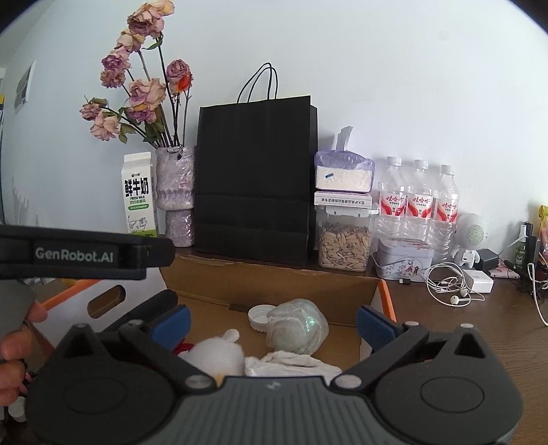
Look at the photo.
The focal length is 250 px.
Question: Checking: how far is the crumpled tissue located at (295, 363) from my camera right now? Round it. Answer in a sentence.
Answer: The z-distance from the camera to the crumpled tissue located at (295, 363) is 20cm.

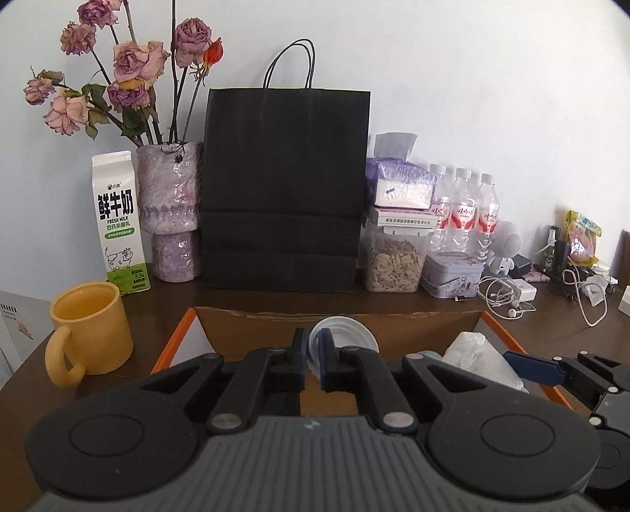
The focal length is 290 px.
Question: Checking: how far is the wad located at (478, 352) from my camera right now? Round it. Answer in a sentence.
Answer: The z-distance from the camera to the wad located at (478, 352) is 19cm.

